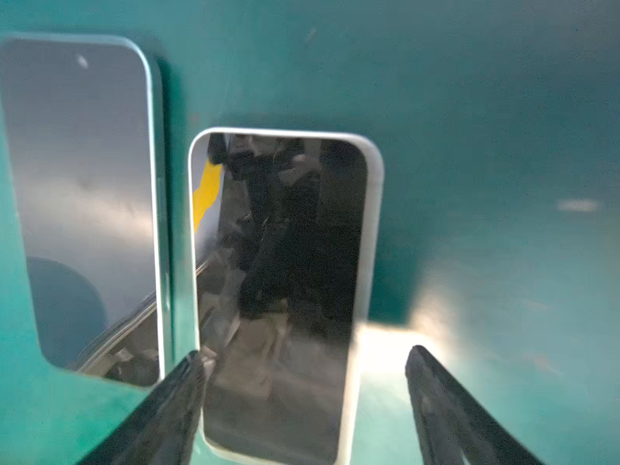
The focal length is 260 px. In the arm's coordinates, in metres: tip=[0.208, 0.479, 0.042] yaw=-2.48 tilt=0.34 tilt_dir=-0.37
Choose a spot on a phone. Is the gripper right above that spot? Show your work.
Phone: at (80, 86)
Going straight down, the gripper lands at: (305, 331)
Gap right in the image ≈ -0.094 m
Gap up in the image ≈ 0.095 m
Image right, in the arm's axes = (cos(yaw), sin(yaw)) = (cos(-2.48), sin(-2.48)) = (-0.789, -0.614)
Image up, in the arm's axes = (-sin(yaw), cos(yaw)) = (0.614, -0.789)
Move = gap right · image right + gap up · image up = -0.094 · (-0.789, -0.614) + 0.095 · (0.614, -0.789) = (0.132, -0.017) m
Goal = tip + move = (0.208, 0.479) + (0.132, -0.017) = (0.340, 0.462) m
Length of the move = √(0.132² + (-0.017)²) = 0.133 m
Lined up (within 0.02 m)? 0.133 ≥ 0.02, so no
